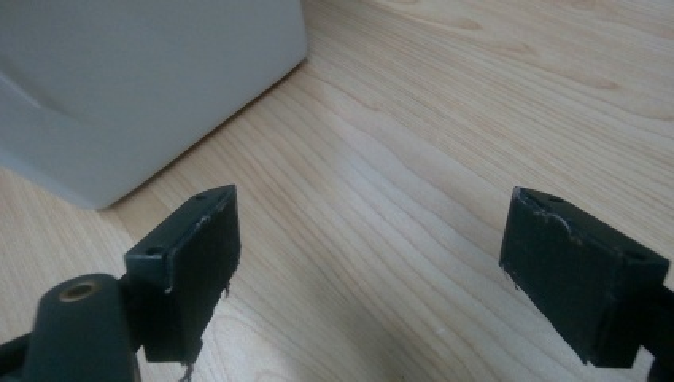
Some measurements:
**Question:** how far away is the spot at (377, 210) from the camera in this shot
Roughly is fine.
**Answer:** 16 centimeters.

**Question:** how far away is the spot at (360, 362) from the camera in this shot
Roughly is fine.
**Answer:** 13 centimeters.

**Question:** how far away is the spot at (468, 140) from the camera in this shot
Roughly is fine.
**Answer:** 18 centimeters.

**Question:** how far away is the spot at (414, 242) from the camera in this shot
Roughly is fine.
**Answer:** 15 centimeters.

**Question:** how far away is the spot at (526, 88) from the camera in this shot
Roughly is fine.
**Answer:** 19 centimeters.

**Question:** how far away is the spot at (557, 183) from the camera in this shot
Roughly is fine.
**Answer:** 16 centimeters.

